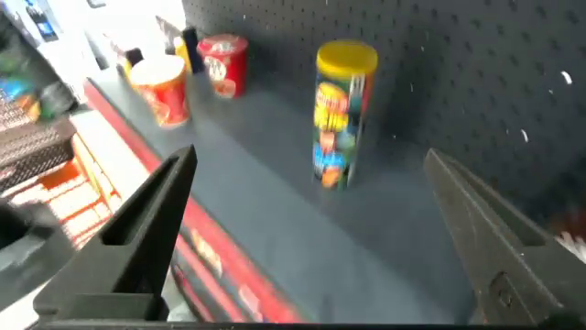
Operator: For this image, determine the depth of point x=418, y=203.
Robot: 0.430 m
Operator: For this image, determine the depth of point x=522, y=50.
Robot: 0.284 m
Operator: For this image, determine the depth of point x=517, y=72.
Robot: 0.296 m
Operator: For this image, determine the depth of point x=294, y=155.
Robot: 0.498 m
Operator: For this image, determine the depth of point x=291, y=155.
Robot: 0.498 m
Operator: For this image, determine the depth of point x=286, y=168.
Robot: 0.482 m
